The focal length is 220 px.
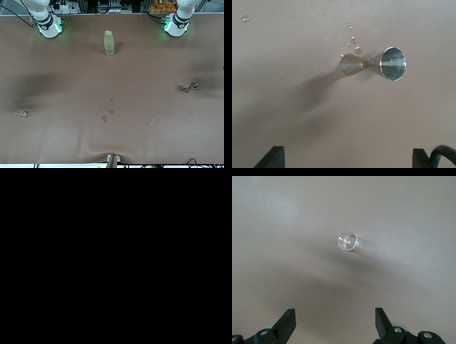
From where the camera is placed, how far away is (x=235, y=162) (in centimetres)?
31.4

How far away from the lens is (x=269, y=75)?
0.329m

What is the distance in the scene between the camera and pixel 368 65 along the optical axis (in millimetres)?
344

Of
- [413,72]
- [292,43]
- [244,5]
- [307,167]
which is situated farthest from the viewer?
[413,72]

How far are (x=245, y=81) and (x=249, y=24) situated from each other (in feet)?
0.262

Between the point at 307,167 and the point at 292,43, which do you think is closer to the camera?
the point at 292,43

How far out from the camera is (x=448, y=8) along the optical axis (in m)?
0.546

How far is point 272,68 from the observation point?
1.086 feet

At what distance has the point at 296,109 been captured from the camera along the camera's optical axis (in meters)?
0.353

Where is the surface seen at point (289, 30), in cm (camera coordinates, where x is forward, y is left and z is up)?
(34.0, 8.2, 8.2)

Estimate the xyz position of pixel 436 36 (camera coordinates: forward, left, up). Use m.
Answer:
(0.527, -0.234, 0.119)

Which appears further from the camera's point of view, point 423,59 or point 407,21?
point 423,59

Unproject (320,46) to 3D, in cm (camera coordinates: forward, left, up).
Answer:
(36.8, 3.8, 6.3)

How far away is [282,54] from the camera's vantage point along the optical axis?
33.7 cm

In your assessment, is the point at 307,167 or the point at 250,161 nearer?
the point at 250,161

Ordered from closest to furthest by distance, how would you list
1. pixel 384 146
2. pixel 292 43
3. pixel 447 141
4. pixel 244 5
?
pixel 244 5
pixel 292 43
pixel 384 146
pixel 447 141

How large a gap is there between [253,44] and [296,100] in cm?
10.4

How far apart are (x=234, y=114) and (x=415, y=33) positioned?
0.395 meters

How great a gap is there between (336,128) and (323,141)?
32 millimetres

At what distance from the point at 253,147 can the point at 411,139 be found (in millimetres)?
337

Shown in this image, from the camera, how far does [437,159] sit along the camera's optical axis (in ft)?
0.467

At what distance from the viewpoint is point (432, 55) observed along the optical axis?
20.55 inches

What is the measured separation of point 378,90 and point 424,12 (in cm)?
22.8
